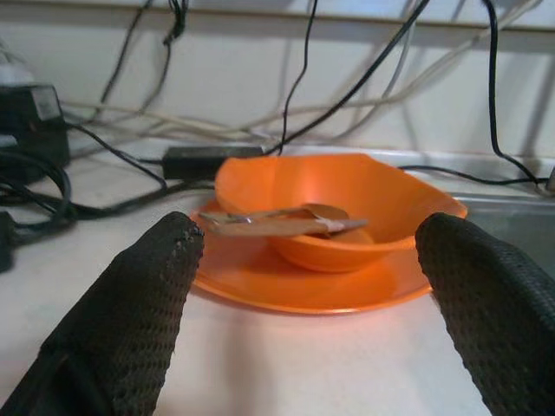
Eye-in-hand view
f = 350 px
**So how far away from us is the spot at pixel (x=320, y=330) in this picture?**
Approximately 8.9in.

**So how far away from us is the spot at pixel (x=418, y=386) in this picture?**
Approximately 7.6in.

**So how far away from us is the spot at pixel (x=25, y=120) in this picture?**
Approximately 15.9in.

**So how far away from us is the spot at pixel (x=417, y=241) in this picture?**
Approximately 4.0in.

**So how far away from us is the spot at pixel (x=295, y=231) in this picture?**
Approximately 8.2in.

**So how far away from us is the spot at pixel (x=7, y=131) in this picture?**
Approximately 15.3in.

